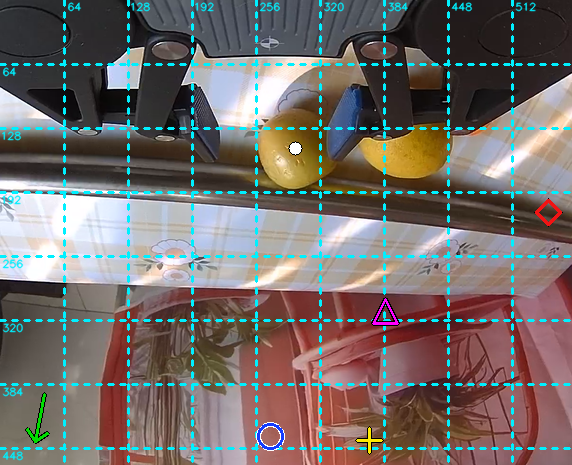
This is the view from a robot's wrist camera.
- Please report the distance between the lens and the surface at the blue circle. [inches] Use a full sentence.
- In camera coordinates, the surface at the blue circle has a depth of 22.3in.
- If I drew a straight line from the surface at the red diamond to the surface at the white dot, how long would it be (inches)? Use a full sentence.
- Measured in 3D, the distance from the surface at the red diamond to the surface at the white dot is 13.0in.
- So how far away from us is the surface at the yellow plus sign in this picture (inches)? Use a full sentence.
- Seen from the camera, the surface at the yellow plus sign lies at a depth of 19.8in.
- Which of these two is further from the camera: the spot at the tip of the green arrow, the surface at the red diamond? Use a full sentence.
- In terms of distance to the camera, between the spot at the tip of the green arrow and the surface at the red diamond the larger belongs to the spot at the tip of the green arrow.
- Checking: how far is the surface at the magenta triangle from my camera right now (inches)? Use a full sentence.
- The photo places the surface at the magenta triangle at a depth of 24.8in.
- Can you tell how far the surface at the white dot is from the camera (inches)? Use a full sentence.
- The depth of the surface at the white dot is 7.4in.
